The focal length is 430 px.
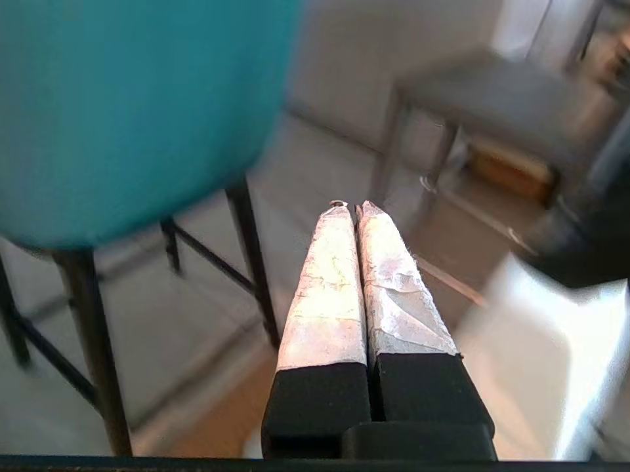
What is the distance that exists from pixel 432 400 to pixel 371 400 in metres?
0.011

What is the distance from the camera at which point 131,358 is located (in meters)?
0.968

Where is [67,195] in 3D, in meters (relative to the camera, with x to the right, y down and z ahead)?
(-0.226, -0.037, 0.389)

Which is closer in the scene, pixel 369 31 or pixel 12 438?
pixel 12 438

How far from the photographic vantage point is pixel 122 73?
1.106 feet

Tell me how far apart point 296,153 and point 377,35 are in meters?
0.539

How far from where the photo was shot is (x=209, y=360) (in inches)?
39.00

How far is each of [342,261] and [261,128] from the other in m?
0.458

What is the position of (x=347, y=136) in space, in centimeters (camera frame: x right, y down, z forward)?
(14.0, -42.8, 183.5)

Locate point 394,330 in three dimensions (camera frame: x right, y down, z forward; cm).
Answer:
(1.6, 1.9, 8.4)

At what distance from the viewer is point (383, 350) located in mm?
80

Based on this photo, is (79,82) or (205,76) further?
(205,76)

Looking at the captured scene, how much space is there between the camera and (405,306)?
8.9 cm

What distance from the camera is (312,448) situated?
0.219ft

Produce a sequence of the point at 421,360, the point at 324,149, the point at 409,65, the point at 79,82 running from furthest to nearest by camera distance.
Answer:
the point at 324,149 > the point at 409,65 > the point at 79,82 > the point at 421,360

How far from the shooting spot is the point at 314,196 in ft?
5.076

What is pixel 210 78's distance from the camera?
0.410 m

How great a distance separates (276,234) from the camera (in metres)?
1.368

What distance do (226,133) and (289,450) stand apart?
454 mm

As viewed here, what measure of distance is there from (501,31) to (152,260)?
1227mm

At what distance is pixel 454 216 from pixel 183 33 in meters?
1.365

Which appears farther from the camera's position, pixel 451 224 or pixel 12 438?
pixel 451 224

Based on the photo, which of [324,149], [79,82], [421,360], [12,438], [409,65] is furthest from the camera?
[324,149]
